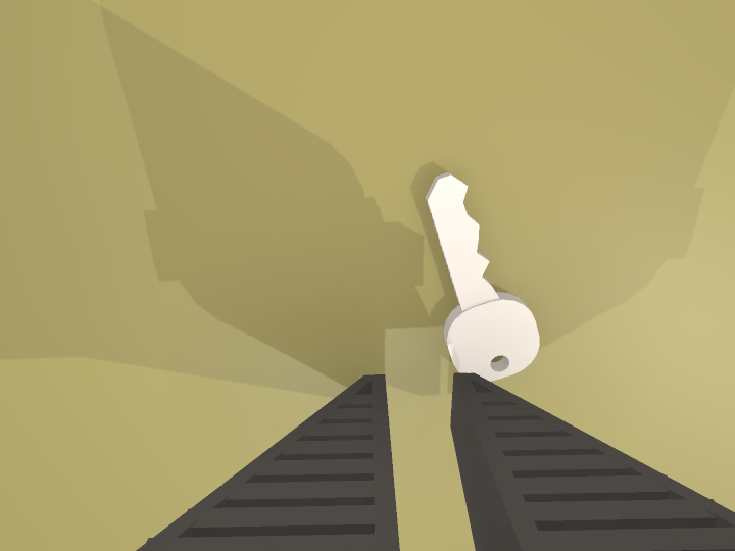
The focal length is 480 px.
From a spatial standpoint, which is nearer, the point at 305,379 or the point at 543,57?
the point at 543,57

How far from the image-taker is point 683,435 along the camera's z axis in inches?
4.48

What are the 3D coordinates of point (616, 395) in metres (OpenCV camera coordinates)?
(0.056, 0.027, 0.109)

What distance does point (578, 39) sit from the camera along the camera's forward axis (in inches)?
3.16

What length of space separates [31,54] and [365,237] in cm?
6.4

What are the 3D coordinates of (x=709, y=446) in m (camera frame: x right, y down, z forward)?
(0.082, 0.041, 0.115)

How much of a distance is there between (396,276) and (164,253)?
45 millimetres

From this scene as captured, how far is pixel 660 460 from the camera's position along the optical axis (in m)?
0.117

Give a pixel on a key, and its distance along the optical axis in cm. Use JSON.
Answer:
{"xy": [480, 306], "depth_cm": 9.5}

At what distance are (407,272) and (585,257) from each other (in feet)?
0.117

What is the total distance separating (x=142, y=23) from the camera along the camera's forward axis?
0.078 metres

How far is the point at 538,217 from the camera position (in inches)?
3.63

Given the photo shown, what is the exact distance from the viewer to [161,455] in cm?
11.1

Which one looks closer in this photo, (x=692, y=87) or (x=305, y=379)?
(x=692, y=87)

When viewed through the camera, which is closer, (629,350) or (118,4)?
(118,4)

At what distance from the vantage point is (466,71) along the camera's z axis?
82 mm

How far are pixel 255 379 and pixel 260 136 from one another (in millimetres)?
51

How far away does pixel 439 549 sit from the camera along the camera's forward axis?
4.96 inches
